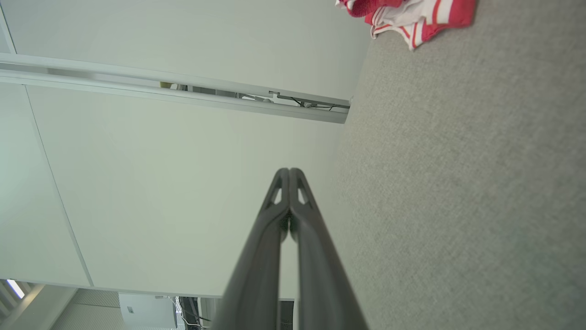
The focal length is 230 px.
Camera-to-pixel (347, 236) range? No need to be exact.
The distance between the lens and pixel (347, 236) is 291 mm.
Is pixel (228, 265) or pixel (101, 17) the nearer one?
Between pixel (101, 17) and pixel (228, 265), the nearer to the camera turns out to be pixel (101, 17).
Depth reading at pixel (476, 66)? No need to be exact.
Pixel (476, 66) lies at roughly 138 mm from the camera.
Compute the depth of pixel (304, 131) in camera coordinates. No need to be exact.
The camera is separated from pixel (304, 131) by 759 mm.
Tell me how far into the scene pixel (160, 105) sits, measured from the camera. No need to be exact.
Pixel (160, 105) is at a depth of 675 mm.
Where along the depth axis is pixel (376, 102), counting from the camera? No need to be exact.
The camera sees pixel (376, 102) at a depth of 263 mm.
